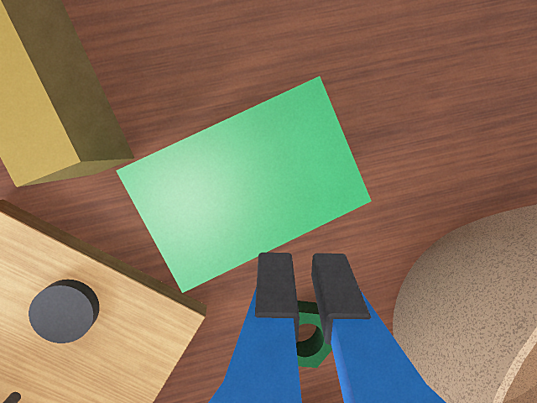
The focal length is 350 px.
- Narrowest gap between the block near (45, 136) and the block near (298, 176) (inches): 0.6
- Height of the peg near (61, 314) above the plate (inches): 0.4
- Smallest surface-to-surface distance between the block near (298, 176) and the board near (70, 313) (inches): 1.5
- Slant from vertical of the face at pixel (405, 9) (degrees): 90
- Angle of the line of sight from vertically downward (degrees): 10
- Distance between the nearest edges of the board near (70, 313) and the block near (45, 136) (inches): 1.7
